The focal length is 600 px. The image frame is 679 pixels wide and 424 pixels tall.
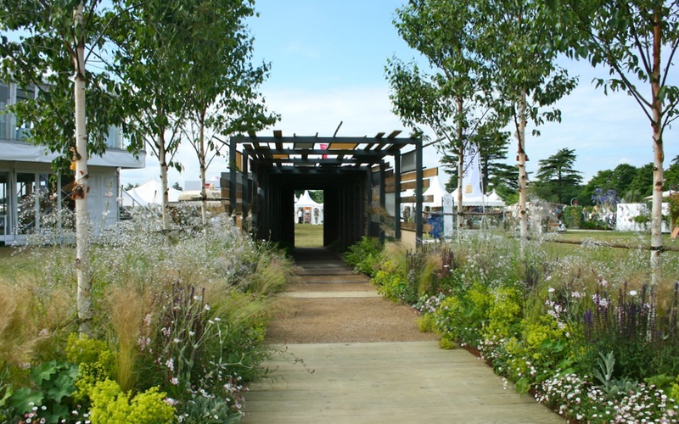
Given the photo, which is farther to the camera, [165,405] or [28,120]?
[28,120]

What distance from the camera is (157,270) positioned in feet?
15.2

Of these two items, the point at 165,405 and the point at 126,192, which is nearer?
the point at 165,405

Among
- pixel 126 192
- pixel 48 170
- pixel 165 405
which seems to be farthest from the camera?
pixel 126 192

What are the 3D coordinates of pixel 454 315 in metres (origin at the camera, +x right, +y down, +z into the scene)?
(1.12, 1.00, 5.84)

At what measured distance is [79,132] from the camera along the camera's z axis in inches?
168

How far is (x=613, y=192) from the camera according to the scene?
4266 cm

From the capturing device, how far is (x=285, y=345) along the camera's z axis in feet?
18.9

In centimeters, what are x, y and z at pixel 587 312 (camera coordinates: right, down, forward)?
(161, 65, 390)

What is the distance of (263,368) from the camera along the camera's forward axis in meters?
4.86

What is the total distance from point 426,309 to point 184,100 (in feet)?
16.9

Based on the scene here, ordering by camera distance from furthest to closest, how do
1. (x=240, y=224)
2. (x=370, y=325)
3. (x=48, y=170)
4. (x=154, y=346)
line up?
(x=48, y=170), (x=240, y=224), (x=370, y=325), (x=154, y=346)

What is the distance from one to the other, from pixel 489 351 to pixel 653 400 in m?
1.71

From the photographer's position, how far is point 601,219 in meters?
36.6

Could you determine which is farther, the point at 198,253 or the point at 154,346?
the point at 198,253

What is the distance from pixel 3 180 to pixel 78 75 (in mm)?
18700

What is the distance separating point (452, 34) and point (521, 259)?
6.62 metres

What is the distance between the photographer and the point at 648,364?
3.64 metres

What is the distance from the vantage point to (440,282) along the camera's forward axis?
7.38 meters

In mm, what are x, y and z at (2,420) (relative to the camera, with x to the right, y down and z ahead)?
(-1614, 1000, 2881)

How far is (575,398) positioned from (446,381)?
118cm

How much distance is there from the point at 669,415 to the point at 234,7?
907cm

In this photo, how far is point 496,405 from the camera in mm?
4020
